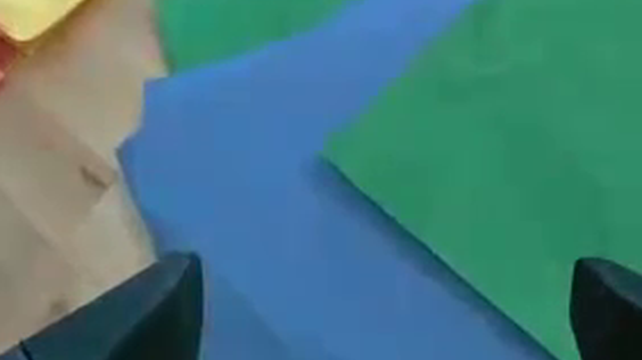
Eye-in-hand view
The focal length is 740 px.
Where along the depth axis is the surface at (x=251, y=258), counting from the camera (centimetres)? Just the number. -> 30.3
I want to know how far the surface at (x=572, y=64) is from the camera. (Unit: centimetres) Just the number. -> 30.0
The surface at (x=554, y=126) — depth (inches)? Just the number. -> 11.4
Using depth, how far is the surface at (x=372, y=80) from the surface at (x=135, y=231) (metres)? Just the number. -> 0.124
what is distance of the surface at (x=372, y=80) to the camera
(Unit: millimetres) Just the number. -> 324
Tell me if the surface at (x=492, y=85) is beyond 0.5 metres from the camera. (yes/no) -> no
